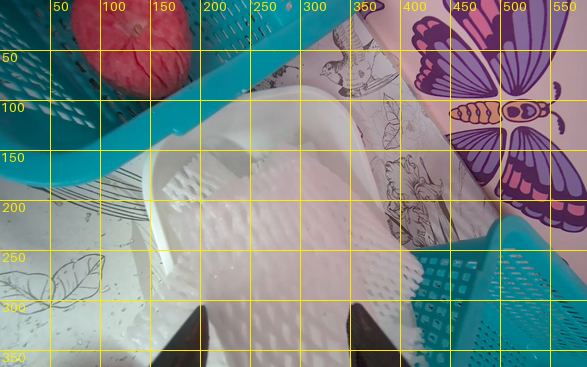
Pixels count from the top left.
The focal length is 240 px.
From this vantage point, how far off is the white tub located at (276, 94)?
17.4 cm.
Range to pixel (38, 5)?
16.8 cm.
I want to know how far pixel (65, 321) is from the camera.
16.3 cm.
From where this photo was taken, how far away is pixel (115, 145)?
9.8 cm.
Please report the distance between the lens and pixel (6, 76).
10.8 cm.
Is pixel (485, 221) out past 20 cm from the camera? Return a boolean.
True
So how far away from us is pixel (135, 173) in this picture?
18.9 cm.
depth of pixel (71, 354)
16.3 cm.
